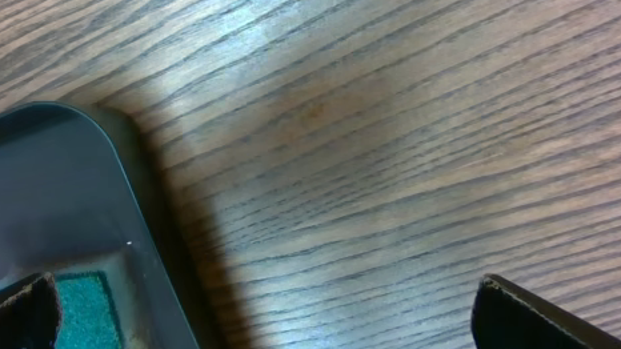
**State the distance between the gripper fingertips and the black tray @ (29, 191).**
Roughly 149 mm.

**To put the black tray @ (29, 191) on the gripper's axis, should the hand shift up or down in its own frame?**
Down.

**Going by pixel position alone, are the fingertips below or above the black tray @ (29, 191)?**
Below.

